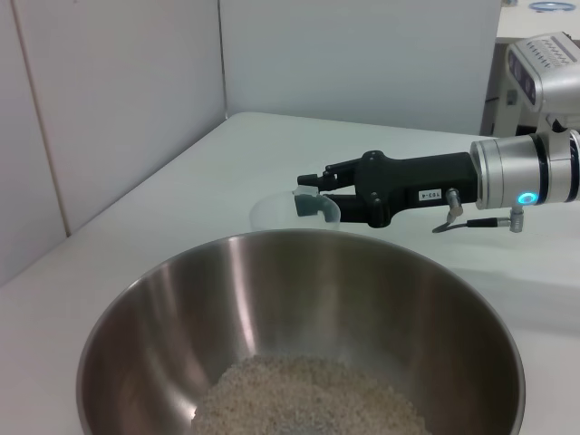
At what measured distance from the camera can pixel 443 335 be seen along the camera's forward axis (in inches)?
13.14

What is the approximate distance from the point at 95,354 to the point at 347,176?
263 mm

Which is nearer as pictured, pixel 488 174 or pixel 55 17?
pixel 488 174

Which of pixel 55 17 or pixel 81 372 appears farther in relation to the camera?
pixel 55 17

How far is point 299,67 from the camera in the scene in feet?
2.709

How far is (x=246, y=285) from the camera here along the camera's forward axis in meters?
0.385

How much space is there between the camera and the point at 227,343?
1.251 ft

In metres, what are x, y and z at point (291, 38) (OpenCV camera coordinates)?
(0.011, -0.264, 0.806)

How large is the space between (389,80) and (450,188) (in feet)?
1.387

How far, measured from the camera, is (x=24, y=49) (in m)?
0.463

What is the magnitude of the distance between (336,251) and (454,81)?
0.511 metres

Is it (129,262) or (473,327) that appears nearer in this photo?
(473,327)

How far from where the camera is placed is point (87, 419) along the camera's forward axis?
24.3 centimetres

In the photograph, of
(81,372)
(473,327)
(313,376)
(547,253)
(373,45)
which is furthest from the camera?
(373,45)

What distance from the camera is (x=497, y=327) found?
290mm

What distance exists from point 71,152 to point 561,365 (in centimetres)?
45.7

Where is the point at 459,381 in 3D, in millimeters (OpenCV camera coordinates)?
(100, 92, 317)

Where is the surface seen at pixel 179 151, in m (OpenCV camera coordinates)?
(-0.140, -0.092, 0.745)

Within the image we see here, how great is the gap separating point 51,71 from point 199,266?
259mm

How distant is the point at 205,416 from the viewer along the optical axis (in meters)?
0.350

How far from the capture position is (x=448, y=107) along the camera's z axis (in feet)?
2.671

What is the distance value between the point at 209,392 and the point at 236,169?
1.213ft

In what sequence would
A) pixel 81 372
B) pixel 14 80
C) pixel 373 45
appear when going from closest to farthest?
pixel 81 372, pixel 14 80, pixel 373 45
